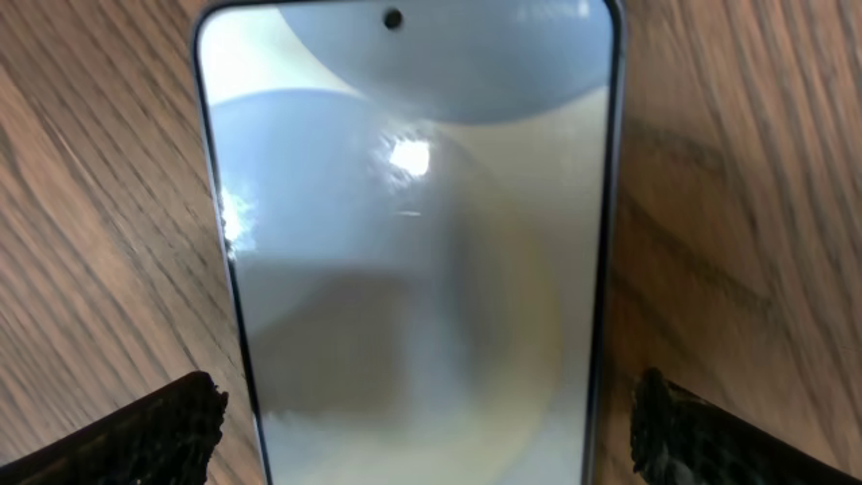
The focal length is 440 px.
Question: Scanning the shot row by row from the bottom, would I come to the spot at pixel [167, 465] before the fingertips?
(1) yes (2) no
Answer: 1

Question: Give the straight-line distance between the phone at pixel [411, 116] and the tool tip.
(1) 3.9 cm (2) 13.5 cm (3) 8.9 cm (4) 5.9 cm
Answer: 4

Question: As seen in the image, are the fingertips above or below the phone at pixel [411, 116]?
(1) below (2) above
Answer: 1

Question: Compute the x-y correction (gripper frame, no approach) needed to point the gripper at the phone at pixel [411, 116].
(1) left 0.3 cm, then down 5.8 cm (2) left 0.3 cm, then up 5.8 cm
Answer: 2

